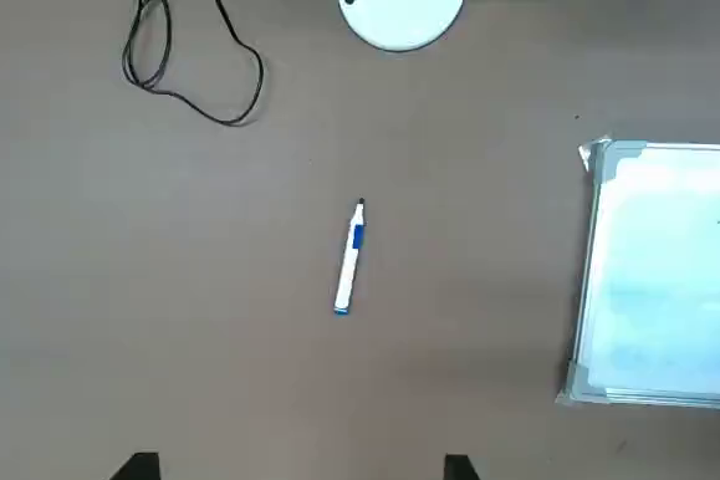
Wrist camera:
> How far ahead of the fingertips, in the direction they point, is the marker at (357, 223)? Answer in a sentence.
Ignoring sideways offset, the marker at (357, 223) is ahead of the fingertips along the tool axis by 41.8 cm.
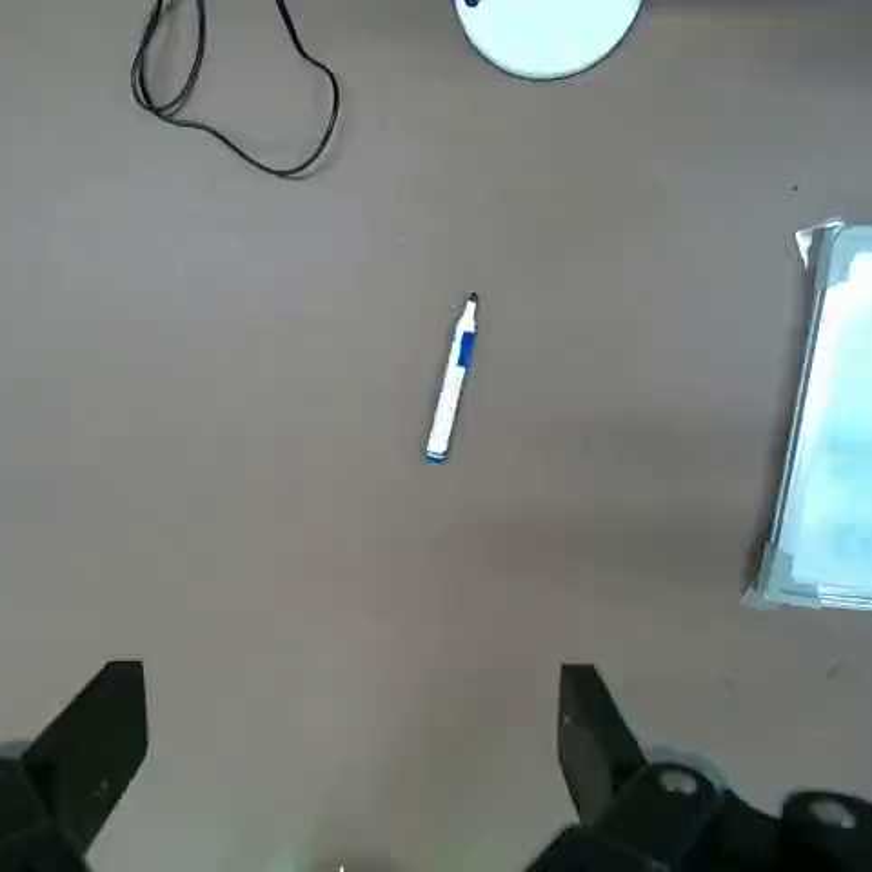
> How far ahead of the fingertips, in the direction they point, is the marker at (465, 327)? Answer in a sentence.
Ignoring sideways offset, the marker at (465, 327) is ahead of the fingertips along the tool axis by 41.5 cm.
